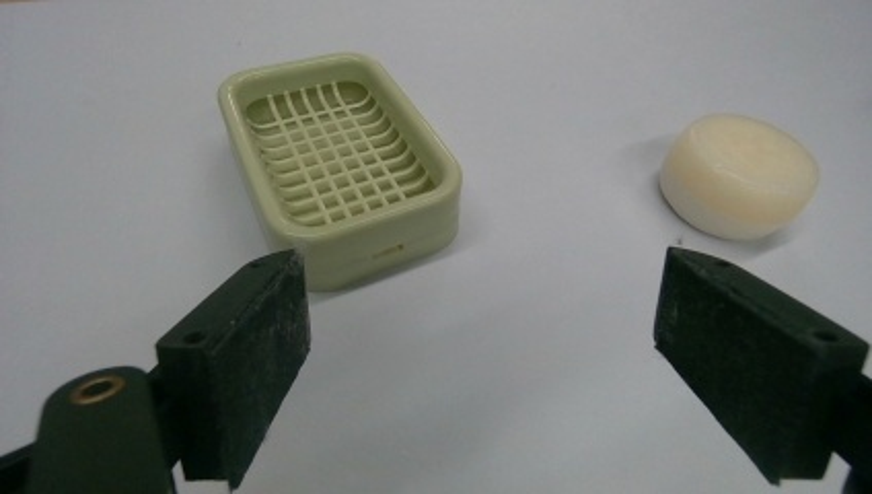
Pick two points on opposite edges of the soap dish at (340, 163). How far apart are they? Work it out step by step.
True size ≈ 8.3 cm
Edge pixels: (253, 195), (428, 128)
Size in pixels = √((428 − 253)² + (195 − 128)²) = 187 px
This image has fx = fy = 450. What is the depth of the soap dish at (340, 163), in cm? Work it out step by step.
Distance from the camera = focal length × true size / size in pixels = 450 × 8.3 / 187 = 20.0 cm
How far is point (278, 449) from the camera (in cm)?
14.8
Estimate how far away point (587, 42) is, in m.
0.339
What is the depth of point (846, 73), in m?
0.343
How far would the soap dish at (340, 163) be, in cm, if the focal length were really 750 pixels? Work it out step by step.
Distance from the camera = focal length × true size / size in pixels = 750 × 8.3 / 187 = 33.3 cm
